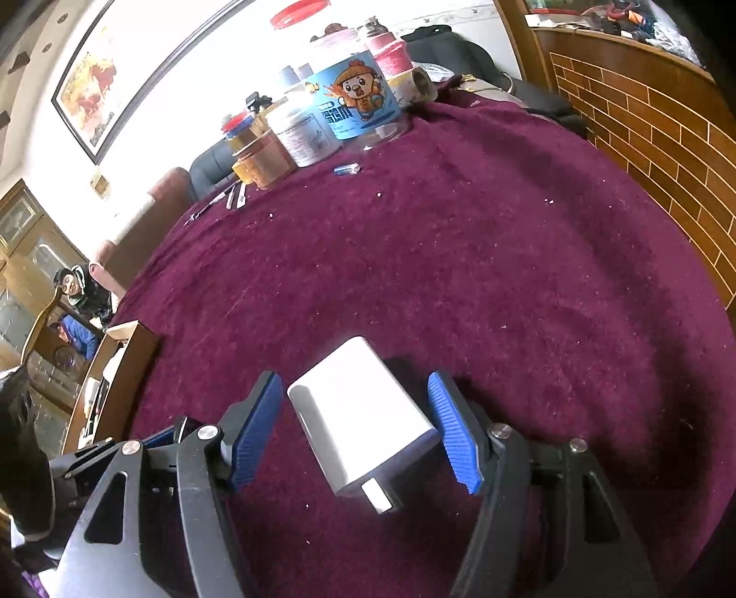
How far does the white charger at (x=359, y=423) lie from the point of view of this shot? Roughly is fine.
99 millimeters
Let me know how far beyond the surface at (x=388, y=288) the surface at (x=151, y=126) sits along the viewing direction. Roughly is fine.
1128 millimeters
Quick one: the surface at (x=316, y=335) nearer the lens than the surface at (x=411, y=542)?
No
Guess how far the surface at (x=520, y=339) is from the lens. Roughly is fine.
115 millimeters
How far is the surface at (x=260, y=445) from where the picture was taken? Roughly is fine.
86 millimeters
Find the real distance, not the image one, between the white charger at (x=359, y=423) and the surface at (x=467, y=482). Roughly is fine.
46 millimeters
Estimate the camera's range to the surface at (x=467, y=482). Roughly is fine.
67 millimeters
